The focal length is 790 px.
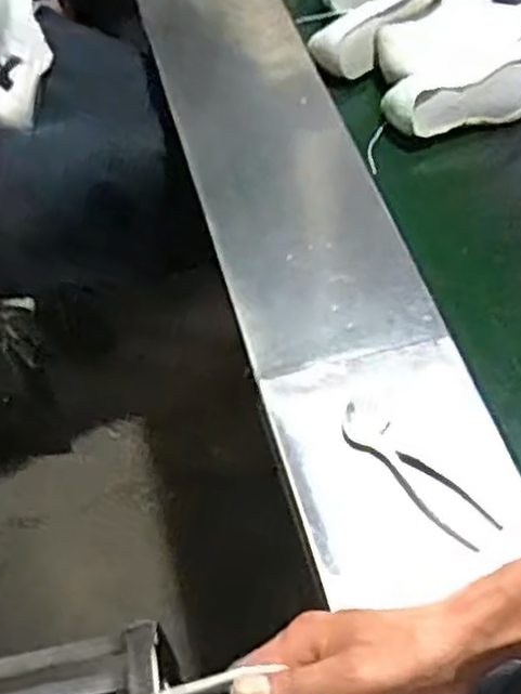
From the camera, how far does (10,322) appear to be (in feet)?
4.18

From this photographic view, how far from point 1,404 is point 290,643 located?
1227mm

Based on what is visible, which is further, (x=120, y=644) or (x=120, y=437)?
(x=120, y=437)

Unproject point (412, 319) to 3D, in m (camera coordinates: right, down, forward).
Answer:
(0.172, -0.028, 0.886)

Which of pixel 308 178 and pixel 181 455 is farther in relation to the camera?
pixel 181 455

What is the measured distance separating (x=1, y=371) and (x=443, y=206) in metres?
0.84

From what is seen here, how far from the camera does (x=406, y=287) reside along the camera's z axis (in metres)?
0.92

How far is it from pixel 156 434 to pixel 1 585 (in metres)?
0.39

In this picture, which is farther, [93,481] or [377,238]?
[93,481]

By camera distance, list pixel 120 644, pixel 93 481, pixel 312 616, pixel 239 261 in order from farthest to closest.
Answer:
pixel 93 481
pixel 120 644
pixel 239 261
pixel 312 616

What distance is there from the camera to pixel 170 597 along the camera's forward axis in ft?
4.91

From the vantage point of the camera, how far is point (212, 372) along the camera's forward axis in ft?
4.96

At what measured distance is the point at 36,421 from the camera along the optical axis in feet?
5.20

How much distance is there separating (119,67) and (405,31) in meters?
0.44

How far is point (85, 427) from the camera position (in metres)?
1.62

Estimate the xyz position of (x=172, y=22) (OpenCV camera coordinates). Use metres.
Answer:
(-0.116, -0.444, 1.161)

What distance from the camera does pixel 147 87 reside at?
1.31 metres

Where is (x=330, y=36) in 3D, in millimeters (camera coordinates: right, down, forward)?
(106, -442, 1181)

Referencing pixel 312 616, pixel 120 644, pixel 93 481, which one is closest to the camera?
pixel 312 616

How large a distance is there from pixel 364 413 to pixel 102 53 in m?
0.77

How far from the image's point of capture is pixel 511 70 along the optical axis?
1126 millimetres

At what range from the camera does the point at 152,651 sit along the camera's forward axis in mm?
1101

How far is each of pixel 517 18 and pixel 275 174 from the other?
46.3cm
